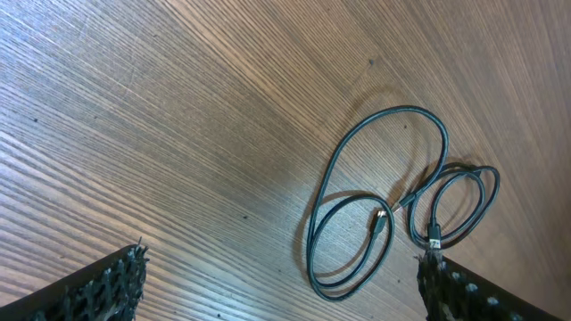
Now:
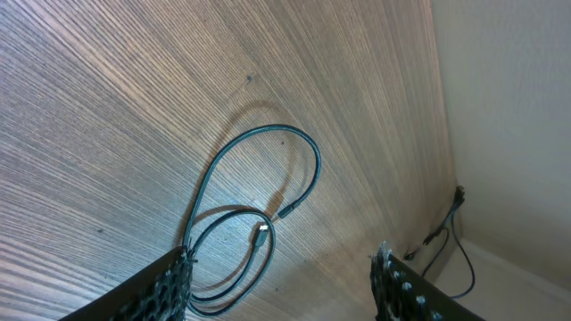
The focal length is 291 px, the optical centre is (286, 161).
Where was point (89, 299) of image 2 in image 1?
[238, 277]
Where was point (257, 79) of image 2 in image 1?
[379, 62]
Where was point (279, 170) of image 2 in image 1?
[402, 156]
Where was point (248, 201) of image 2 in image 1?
[371, 189]
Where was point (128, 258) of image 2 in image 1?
[266, 242]
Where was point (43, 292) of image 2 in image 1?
[206, 267]
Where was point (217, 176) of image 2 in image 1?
[341, 164]
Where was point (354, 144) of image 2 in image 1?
[485, 123]
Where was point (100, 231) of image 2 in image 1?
[245, 217]
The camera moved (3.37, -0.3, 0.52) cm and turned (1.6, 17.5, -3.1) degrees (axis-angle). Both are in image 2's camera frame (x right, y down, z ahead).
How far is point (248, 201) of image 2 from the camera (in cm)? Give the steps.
Match in image 1: (371, 189)
Lens distortion: small
Without the rotation = (371, 189) rotated by (-1.6, -17.5, 3.1) degrees = (278, 198)
Parallax in x = 278 - 248 = 30 px
Pixels from centre = 278 - 286 = -8 px
Depth = (focal length * move right - pixels from centre * move ahead) / parallax = (291 * 3.37 - (-8) * 0.52) / 30 = (980.67 - (-4.16)) / 30 = 984.83 / 30 = 32.8 cm
